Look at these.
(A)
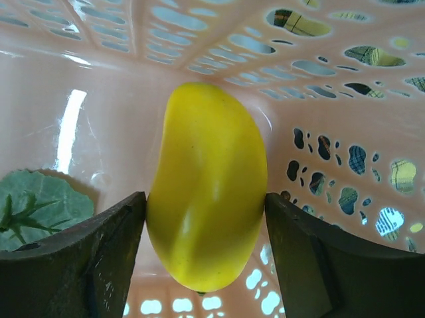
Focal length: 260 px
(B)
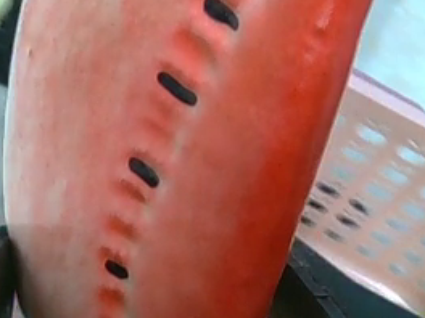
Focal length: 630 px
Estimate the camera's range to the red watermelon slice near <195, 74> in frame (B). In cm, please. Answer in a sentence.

In camera coordinates, the red watermelon slice near <195, 74> in frame (B) has a depth of 9.3 cm.

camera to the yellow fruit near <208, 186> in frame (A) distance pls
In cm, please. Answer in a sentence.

In camera coordinates, the yellow fruit near <208, 186> in frame (A) has a depth of 11.7 cm.

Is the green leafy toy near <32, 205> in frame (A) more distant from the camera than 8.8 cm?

Yes

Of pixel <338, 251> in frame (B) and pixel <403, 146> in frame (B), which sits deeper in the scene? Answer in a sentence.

Of pixel <338, 251> in frame (B) and pixel <403, 146> in frame (B), the camera is farther from pixel <338, 251> in frame (B).

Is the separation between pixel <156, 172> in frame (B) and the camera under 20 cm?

Yes

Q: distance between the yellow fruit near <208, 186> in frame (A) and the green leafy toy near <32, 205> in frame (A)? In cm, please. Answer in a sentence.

A string stretched from the yellow fruit near <208, 186> in frame (A) to the green leafy toy near <32, 205> in frame (A) would measure 12.0 cm.

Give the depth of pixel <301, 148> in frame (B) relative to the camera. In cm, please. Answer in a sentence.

Pixel <301, 148> in frame (B) lies at roughly 8.9 cm from the camera.

